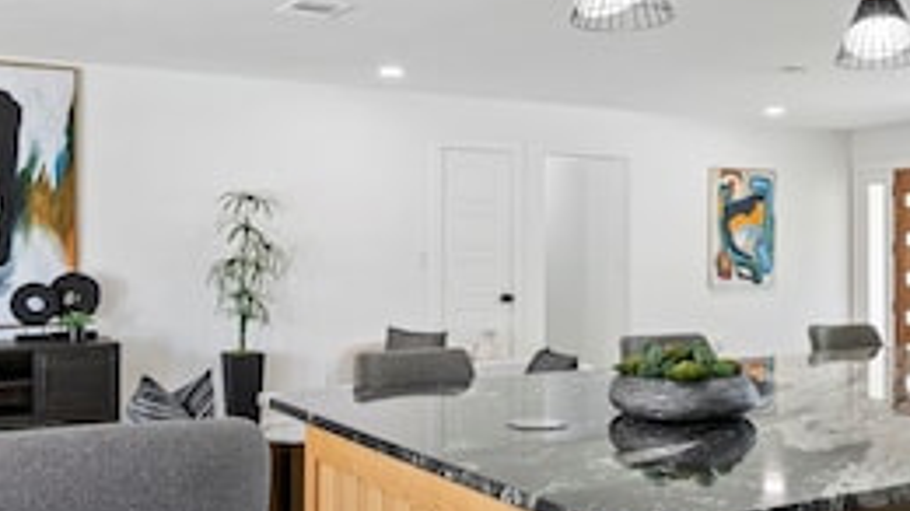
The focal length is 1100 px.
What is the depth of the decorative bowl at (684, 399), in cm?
229.3
